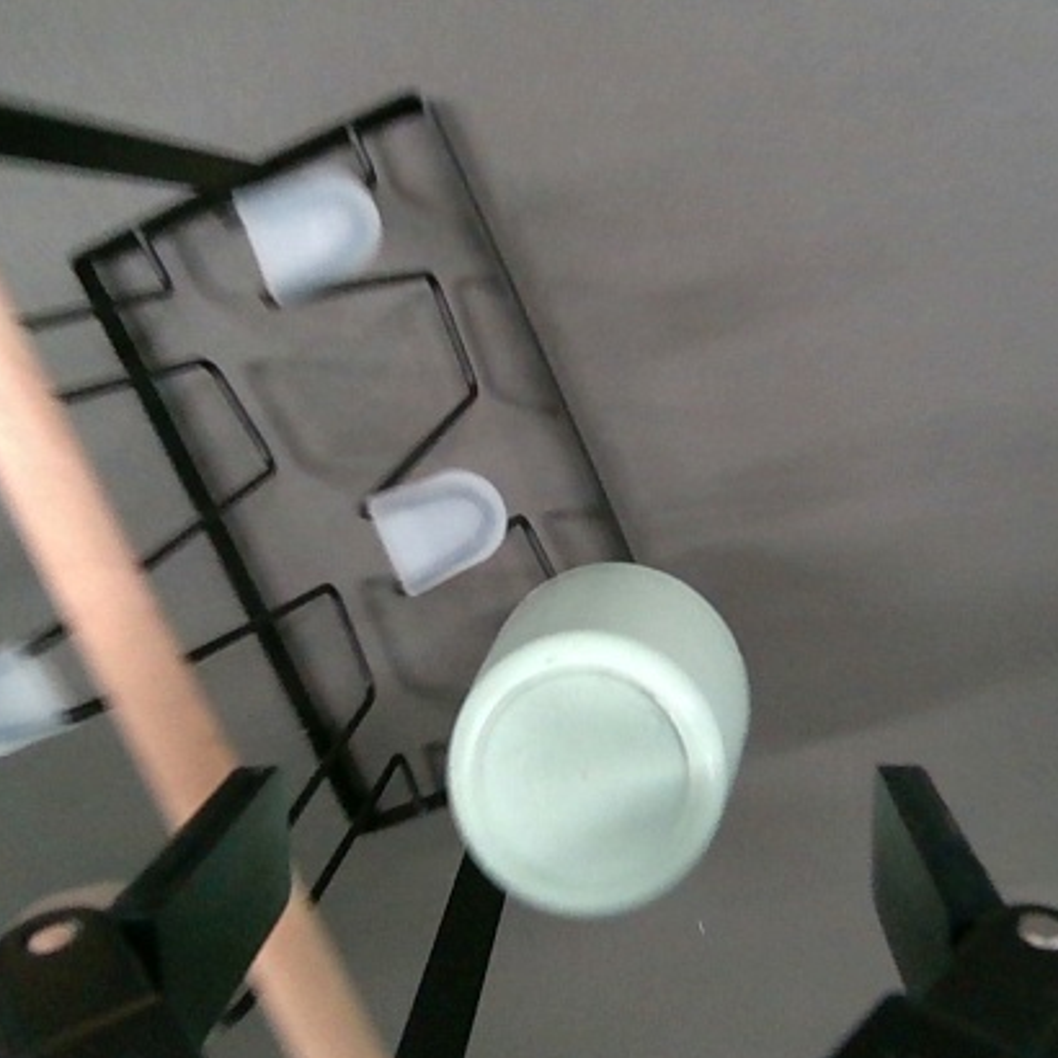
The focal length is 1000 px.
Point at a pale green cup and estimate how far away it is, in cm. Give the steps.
Pixel: (597, 736)
Opposite edges: (474, 684), (729, 797)
Span in pixels = sqrt((729 - 474)^2 + (797 - 684)^2) = 279 px
Physical span ≈ 5.4 cm
Depth = focal length * physical span / span in pixels = 1000 * 5.4 / 279 = 19.4 cm
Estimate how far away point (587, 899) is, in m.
0.193
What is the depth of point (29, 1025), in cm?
8.9
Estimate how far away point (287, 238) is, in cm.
18.9
